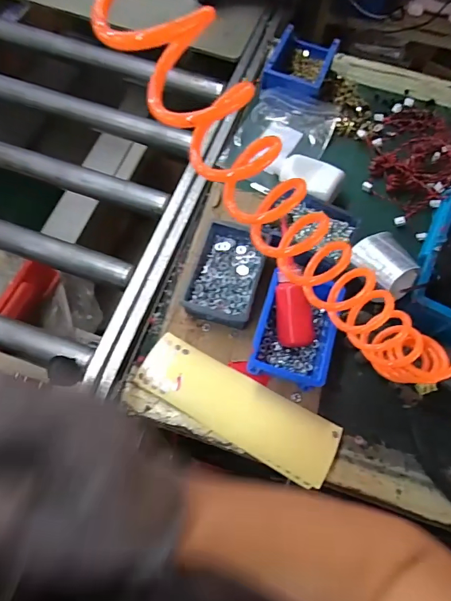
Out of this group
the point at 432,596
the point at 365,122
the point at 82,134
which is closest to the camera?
the point at 432,596

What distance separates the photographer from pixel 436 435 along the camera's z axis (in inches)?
20.68

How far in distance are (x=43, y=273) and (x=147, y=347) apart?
376 mm

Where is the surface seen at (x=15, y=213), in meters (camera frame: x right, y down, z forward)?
(-0.949, -0.392, 1.822)

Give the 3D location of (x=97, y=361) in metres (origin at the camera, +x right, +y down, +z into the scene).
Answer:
(-0.180, 0.085, 0.569)

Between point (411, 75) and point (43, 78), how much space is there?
1056 mm

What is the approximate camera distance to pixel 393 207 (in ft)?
2.169

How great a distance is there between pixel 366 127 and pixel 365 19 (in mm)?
1188

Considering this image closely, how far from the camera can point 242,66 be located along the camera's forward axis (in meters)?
0.812

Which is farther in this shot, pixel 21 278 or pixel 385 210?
pixel 21 278

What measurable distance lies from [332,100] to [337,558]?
0.745 meters

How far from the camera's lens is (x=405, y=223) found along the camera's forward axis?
648 millimetres

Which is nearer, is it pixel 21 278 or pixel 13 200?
pixel 21 278

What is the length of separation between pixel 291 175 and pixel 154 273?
266mm

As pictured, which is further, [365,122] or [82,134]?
[82,134]

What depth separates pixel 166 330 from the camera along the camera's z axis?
0.570 meters

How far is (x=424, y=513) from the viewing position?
494mm

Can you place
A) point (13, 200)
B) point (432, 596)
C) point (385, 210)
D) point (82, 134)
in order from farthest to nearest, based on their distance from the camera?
point (13, 200) > point (82, 134) > point (385, 210) > point (432, 596)

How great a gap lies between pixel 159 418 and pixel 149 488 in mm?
327

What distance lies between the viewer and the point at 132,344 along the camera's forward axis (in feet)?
1.879

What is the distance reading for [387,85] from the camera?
781mm

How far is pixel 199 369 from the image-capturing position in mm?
540

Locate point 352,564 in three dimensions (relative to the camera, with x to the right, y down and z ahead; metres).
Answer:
(0.082, 0.172, 0.262)
